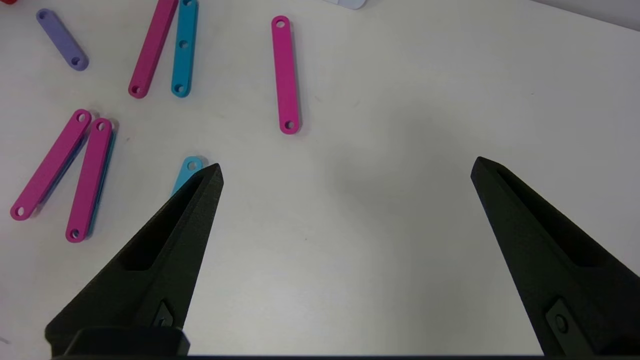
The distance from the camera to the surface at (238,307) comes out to thirty-one centimetres.
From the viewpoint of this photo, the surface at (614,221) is thirty-one centimetres away.
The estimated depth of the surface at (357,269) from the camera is thirty-two centimetres.
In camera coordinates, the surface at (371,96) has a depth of thirty-four centimetres.
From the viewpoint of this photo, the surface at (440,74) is thirty-five centimetres away.
